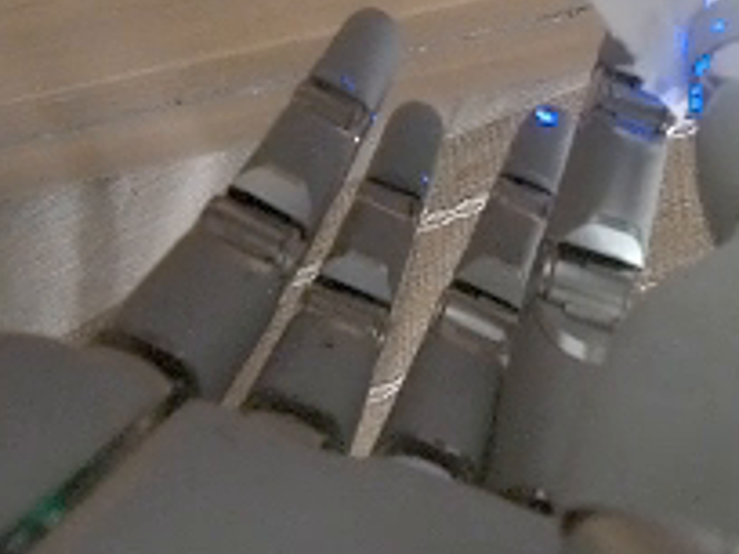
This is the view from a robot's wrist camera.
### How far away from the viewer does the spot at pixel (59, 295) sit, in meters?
0.716

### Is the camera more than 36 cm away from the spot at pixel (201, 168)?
Yep.

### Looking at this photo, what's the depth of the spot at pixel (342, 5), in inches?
10.8

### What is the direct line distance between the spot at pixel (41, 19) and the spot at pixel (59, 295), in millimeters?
514

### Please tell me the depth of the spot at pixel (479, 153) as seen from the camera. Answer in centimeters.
63.5

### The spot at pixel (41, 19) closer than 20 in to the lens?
Yep.

